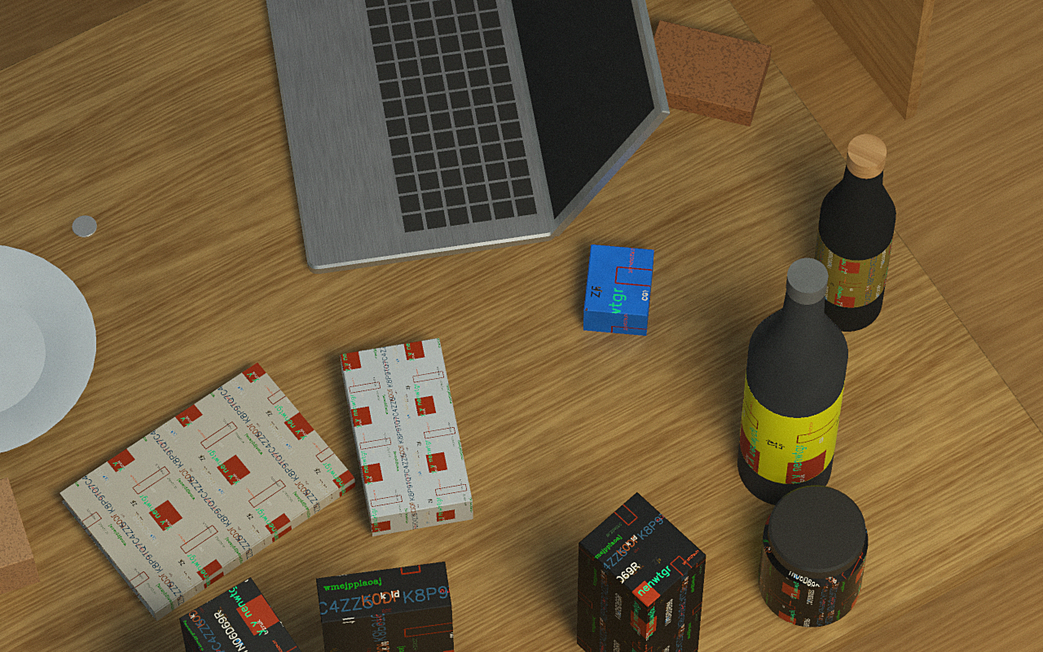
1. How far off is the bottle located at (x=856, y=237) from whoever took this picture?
~2.92 metres.
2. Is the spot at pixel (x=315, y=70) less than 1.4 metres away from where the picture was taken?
No.
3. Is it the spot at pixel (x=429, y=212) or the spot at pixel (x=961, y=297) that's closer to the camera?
The spot at pixel (x=429, y=212).
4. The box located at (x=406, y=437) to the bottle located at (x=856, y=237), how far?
~0.39 metres.
